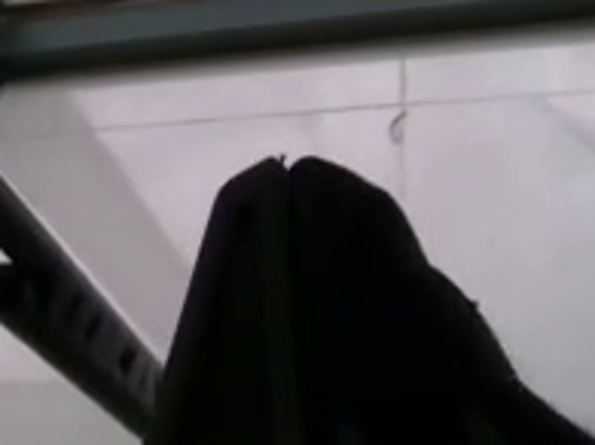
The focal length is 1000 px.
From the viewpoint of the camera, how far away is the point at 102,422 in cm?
119.3

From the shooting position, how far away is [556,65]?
1.30 metres

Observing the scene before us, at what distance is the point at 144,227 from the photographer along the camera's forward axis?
1310 millimetres

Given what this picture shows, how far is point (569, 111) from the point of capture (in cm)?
126.8

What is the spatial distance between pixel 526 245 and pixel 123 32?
0.63m

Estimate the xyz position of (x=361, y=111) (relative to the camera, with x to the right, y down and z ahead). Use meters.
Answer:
(0.078, -0.146, 1.326)

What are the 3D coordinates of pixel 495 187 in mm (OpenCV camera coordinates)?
(234, -43, 1240)

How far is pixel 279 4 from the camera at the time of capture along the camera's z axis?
1.37 m

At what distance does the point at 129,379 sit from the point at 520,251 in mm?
738

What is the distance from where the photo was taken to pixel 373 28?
53.43 inches

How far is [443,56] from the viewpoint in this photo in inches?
52.81

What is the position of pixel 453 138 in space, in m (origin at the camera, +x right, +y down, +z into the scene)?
(0.190, -0.106, 1.281)

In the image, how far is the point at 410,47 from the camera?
1.36 meters

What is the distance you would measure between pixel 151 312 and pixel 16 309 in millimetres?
803

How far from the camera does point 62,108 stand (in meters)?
1.43

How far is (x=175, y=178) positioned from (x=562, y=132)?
497 mm
